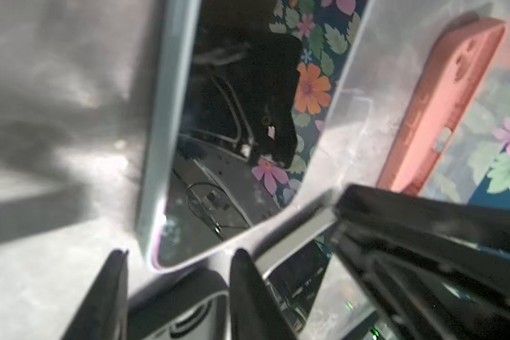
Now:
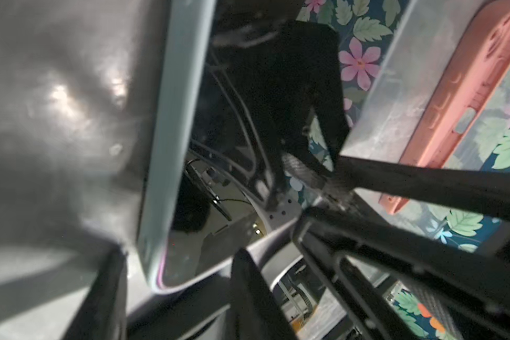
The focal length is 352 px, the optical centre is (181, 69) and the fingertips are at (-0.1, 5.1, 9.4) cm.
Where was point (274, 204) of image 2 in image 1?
[252, 201]
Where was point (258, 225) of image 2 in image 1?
[239, 218]
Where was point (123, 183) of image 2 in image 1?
[126, 174]
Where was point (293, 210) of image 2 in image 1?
[271, 209]
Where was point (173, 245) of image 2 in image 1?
[166, 226]
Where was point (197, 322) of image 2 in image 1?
[188, 306]
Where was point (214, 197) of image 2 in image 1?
[200, 193]
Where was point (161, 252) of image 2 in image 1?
[155, 232]
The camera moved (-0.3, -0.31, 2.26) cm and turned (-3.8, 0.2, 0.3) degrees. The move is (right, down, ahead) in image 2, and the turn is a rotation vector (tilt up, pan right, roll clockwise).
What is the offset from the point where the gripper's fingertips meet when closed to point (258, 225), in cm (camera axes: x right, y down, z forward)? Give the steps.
Same point in image 1: (239, 218)
Lens distortion: small
With the camera's turn undone = (239, 218) rotated by (3.8, -0.2, -0.3) degrees = (237, 191)
Parallax in y = 191 − 225 = -34 px
Pixels from centre = 191 − 69 = 122 px
Depth = (focal length × move down − pixels from centre × move ahead) ÷ parallax = (352 × (-0.31) − 122 × 2.26) ÷ (-34) = (-109.12 − 275.72) ÷ (-34) = -384.84 ÷ (-34) = 11.3 cm
Right of the camera ≈ 2.5 cm
Down from the camera ≈ 4.7 cm
From the fingertips = (right, down, depth) − fingertips = (2.5, 4.7, 11.3) − (-0.1, 5.1, 9.4) = (2.6, -0.4, 1.9) cm
If I closed now, would that point be between the fingertips? no
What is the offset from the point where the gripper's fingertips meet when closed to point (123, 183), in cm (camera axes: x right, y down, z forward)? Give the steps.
Same point in image 1: (126, 174)
Lens distortion: small
With the camera's turn undone = (126, 174) rotated by (3.8, -0.2, -0.3) degrees = (126, 149)
Parallax in y = 149 − 183 = -34 px
Pixels from centre = 149 − 69 = 80 px
Depth = (focal length × move down − pixels from centre × move ahead) ÷ parallax = (352 × (-0.31) − 80 × 2.26) ÷ (-34) = (-109.12 − 180.8) ÷ (-34) = -289.92 ÷ (-34) = 8.5 cm
Right of the camera ≈ -1.4 cm
Down from the camera ≈ 2.6 cm
From the fingertips = (right, down, depth) − fingertips = (-1.4, 2.6, 8.5) − (-0.1, 5.1, 9.4) = (-1.3, -2.5, -0.9) cm
If I closed now, would that point be between the fingertips? no
